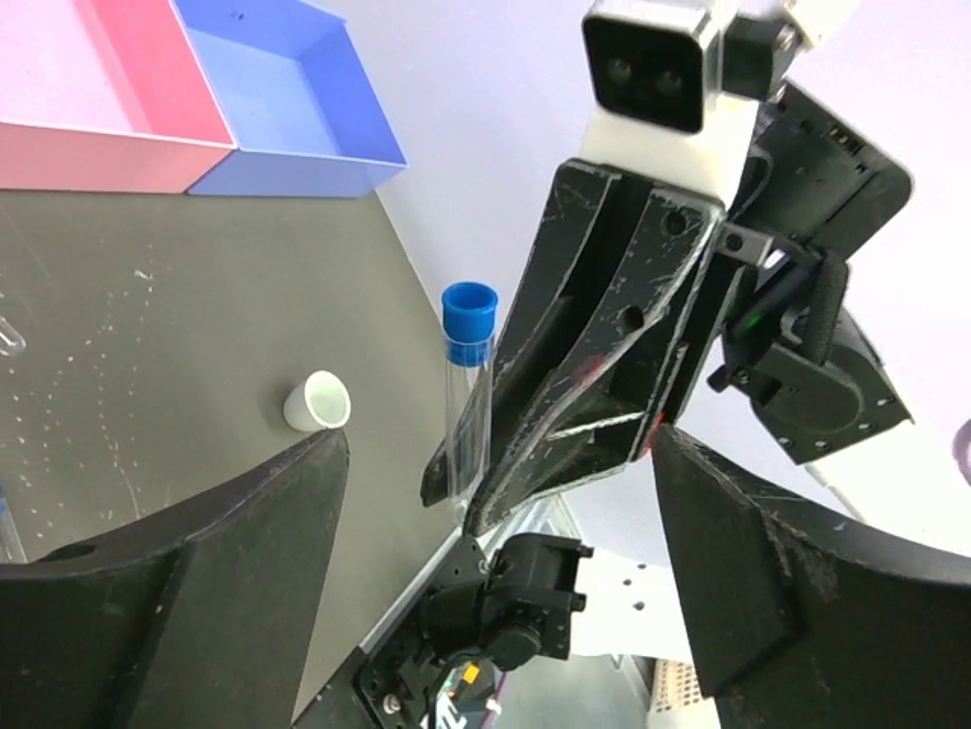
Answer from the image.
Were both items moved onto the same ray from the camera without changing their distances, which would be the occluder, the blue-capped tube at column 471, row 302 or the white round cup? Answer: the blue-capped tube
Suppose the white round cup is rotated so it points at the blue-capped tube. Does it then point right or left in the camera's view? Answer: right
If the white round cup and the blue-capped tube were towed in a line straight toward the camera, would the blue-capped tube be in front? Answer: yes
If the white round cup were exchanged with the blue-capped tube, would the white round cup have to travel leftward in the camera's view? Answer: no
Would shoving the pink bin at column 109, row 110 leftward bring it closer to the middle of the picture? Answer: no
